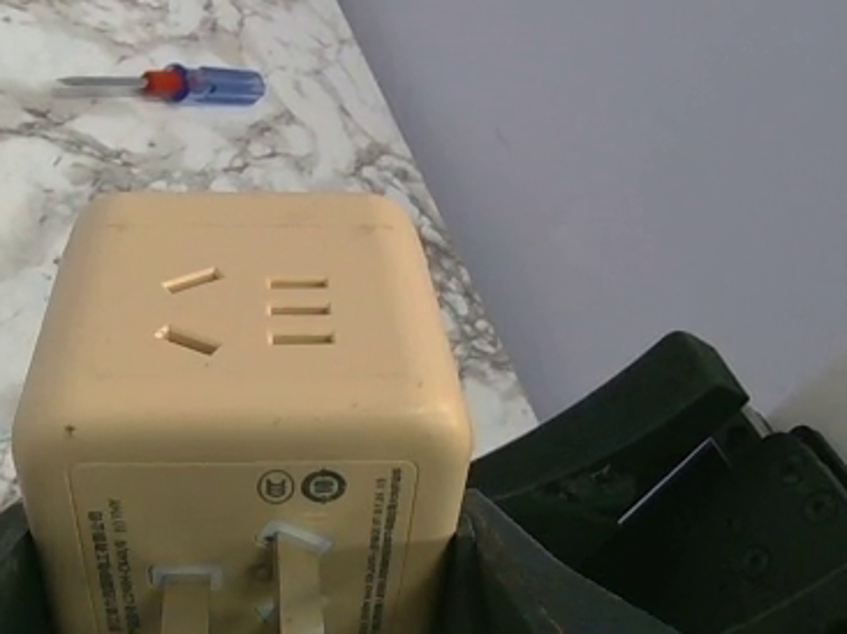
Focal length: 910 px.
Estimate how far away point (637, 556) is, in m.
0.188
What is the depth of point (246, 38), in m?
0.690
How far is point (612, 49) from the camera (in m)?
0.747
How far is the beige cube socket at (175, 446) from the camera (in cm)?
11.0
